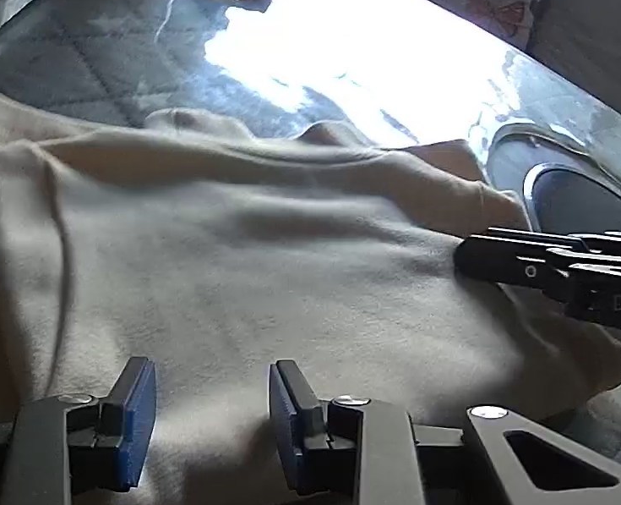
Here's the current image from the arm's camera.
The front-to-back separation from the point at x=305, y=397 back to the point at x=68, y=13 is 0.202 meters.
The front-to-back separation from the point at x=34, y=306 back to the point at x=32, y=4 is 0.149 meters.
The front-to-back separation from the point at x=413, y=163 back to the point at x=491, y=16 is 1.480 meters.
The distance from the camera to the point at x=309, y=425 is 0.107 meters.
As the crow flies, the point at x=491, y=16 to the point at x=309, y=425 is 1.924 meters.
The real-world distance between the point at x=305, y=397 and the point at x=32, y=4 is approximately 0.298 meters.
